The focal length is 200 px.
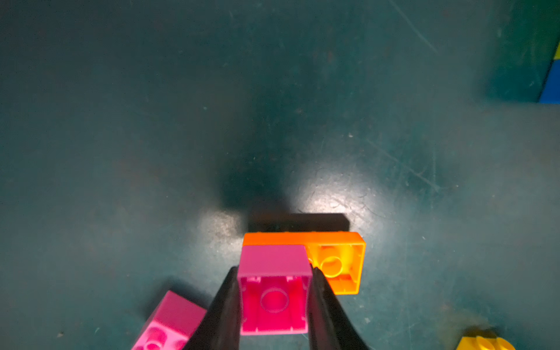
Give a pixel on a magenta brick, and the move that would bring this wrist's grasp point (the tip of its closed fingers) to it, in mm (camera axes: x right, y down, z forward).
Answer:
[272,303], offset (-2, 3, -12)

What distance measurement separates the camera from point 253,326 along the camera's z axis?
8.5 centimetres

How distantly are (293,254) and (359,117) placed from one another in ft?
0.220

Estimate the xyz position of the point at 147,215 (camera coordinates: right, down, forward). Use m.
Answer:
(-0.068, 0.022, 0.102)

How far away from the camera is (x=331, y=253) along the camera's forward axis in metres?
0.100

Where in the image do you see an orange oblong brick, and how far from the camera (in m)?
(336, 264), 0.103 m

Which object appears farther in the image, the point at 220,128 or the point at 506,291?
the point at 506,291

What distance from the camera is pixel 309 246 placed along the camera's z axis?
9.8 centimetres

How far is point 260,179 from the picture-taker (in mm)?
99

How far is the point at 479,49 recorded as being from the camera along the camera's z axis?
87 millimetres

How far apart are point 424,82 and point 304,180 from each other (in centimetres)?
6.9

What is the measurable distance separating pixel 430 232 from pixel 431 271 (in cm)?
2.7

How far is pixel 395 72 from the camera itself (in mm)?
88

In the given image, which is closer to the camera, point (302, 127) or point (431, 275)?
point (302, 127)

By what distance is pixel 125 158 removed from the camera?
0.308 ft

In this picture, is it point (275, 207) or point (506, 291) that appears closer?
point (275, 207)

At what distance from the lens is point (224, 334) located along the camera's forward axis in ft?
0.204

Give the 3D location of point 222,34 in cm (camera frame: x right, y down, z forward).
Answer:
(-2.3, -5.3, 8.1)

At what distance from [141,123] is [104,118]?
0.016 metres
